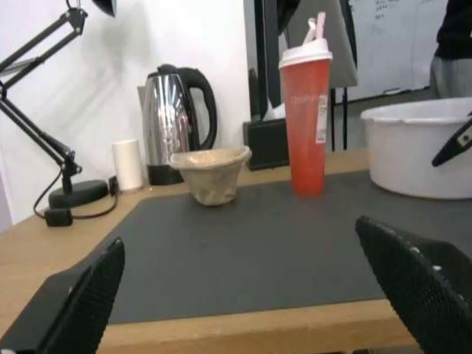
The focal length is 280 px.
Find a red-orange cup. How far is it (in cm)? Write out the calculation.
Position in the image: (305, 121)
Edges: (283, 102), (327, 104)
Span in pixels = √((327 − 283)² + (104 − 102)²) = 44 px
Physical span ≈ 7.1 cm
Distance = focal length × physical span ÷ span in pixels = 280 × 7.1 ÷ 44 = 45.2 cm
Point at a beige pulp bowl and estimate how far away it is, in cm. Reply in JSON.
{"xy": [212, 173], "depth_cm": 46.5}
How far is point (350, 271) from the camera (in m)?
0.265
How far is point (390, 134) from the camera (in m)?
0.420
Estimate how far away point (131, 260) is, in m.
0.361
